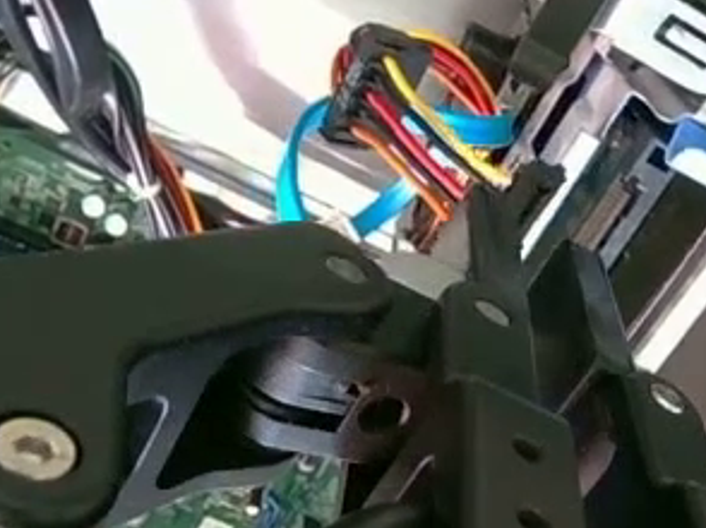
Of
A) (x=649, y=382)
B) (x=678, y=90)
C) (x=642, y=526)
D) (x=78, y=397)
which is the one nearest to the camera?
(x=78, y=397)

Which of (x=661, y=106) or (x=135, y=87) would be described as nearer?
(x=661, y=106)

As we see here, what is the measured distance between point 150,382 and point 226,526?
34.0cm

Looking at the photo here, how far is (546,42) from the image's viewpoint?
166 mm

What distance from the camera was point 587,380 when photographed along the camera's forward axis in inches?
4.94

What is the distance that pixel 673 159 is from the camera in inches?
7.09

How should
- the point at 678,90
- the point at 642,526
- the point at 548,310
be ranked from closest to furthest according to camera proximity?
1. the point at 642,526
2. the point at 548,310
3. the point at 678,90

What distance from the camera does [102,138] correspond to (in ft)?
0.909

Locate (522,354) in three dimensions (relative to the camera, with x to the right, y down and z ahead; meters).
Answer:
(0.020, 0.011, 0.113)

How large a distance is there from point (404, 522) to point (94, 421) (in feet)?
0.093

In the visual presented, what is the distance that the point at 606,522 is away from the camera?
11.1 cm

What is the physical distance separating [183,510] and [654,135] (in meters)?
0.288

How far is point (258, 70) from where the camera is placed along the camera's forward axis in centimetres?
34.3

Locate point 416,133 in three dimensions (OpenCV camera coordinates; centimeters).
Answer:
(1.3, -2.5, 18.8)

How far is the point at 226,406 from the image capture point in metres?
0.107

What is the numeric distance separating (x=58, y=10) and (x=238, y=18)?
128 millimetres

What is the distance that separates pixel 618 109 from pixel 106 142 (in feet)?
0.492

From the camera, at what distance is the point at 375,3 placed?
33.1cm

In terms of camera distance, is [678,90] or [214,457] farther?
[678,90]

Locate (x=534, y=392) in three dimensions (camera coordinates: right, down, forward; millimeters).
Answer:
(21, 15, 107)

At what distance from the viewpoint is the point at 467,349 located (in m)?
0.108

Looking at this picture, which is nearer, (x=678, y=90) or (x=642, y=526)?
(x=642, y=526)

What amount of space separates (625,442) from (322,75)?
0.819 feet
